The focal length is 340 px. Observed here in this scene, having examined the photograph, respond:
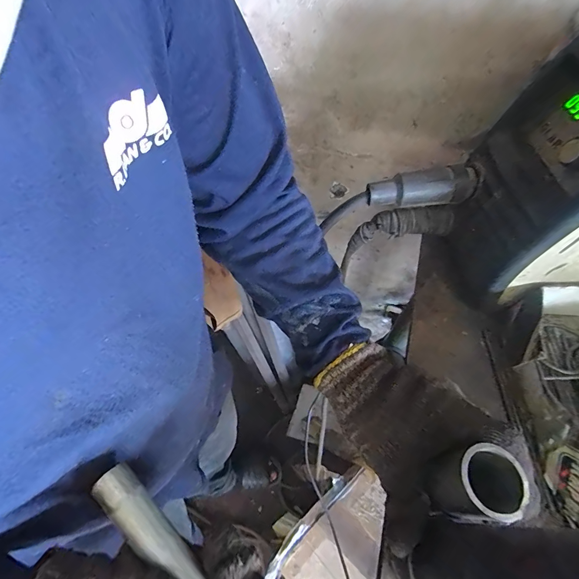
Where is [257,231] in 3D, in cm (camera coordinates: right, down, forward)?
(-2.8, -5.1, 30.0)

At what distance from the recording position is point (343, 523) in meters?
0.76

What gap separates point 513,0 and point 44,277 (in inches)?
20.73

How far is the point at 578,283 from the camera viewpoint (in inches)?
13.02

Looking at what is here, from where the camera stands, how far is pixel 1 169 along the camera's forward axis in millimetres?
136

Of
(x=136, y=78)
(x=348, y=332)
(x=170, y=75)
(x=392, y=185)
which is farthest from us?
(x=392, y=185)

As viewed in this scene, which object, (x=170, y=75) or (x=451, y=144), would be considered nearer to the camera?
(x=170, y=75)

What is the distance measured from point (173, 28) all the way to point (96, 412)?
0.23 m

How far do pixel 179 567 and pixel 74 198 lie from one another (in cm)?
21.1

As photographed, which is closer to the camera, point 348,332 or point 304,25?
point 348,332

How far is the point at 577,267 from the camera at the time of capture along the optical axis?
0.31 metres

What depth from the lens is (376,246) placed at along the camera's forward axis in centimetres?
72.4

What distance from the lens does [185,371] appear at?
27.4 cm

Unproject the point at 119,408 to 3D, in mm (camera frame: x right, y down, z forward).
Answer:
(-112, 78, 227)

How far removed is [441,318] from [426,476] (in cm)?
19.0

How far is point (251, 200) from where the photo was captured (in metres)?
0.29

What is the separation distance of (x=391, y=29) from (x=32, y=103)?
1.471 feet

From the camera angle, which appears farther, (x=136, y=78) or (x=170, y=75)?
(x=170, y=75)

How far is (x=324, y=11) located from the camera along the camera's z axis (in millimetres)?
434

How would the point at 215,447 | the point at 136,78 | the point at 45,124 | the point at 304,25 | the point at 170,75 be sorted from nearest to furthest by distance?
the point at 45,124, the point at 136,78, the point at 170,75, the point at 304,25, the point at 215,447

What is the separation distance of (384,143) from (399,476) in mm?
487

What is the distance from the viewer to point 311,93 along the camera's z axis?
1.763ft

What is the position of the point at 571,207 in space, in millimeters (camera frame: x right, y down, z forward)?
(212, -61, 259)
